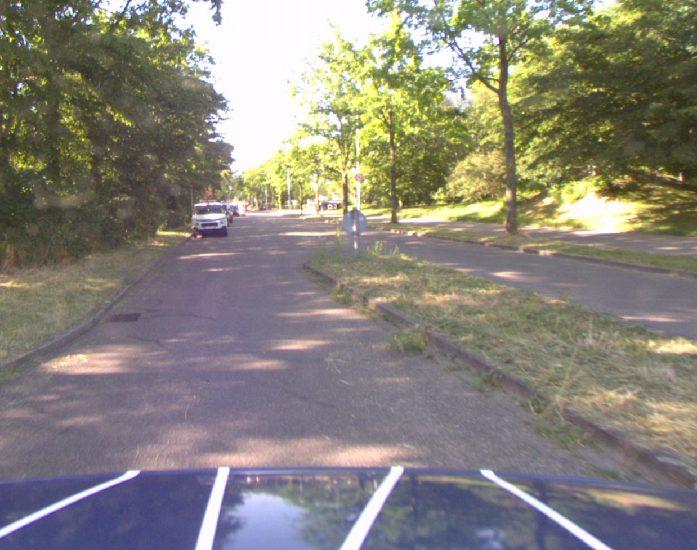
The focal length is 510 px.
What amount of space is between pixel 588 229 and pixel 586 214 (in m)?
2.58

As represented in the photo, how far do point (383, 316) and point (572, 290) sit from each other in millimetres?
4771

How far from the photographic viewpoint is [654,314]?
27.9 ft

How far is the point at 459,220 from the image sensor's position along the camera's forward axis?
34476 millimetres

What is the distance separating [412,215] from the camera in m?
42.5

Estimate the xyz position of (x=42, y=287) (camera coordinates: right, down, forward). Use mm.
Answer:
(-6008, 322, 9059)

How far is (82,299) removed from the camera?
831 centimetres

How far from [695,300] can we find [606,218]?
16.2 meters

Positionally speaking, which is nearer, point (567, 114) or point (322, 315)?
point (322, 315)

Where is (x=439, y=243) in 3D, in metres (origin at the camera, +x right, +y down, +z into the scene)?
(3.15, -1.27, 20.99)

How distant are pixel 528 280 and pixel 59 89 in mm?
10223

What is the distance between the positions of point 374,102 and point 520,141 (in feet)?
32.0

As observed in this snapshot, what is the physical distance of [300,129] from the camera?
38.4m

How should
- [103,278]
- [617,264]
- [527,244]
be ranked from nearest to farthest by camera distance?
[103,278] < [617,264] < [527,244]

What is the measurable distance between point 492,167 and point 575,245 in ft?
61.5

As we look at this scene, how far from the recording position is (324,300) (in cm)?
883

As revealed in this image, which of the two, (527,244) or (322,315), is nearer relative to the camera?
(322,315)

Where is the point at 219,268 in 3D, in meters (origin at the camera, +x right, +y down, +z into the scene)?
(-3.50, -0.13, 13.20)

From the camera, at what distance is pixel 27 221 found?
9790 millimetres

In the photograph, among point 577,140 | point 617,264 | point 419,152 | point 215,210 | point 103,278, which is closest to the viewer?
point 103,278

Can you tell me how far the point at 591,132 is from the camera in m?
23.5

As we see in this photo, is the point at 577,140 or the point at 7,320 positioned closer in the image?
the point at 7,320

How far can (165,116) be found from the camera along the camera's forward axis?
50.2 feet
